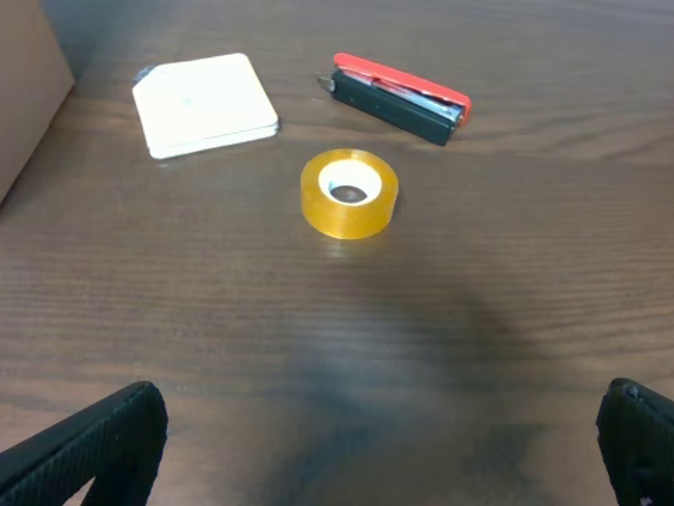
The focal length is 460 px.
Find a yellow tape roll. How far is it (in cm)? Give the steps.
Location: (348, 182)
Edges: (301, 193), (396, 193)
Size in pixels = 396 − 301 = 95 px
Actual size ≈ 5.2 cm
Distance from the camera = focal length × actual size / size in pixels = 460 × 5.2 / 95 = 25.2 cm
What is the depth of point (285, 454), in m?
0.188
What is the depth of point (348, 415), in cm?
20.0
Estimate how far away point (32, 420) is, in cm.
18.4
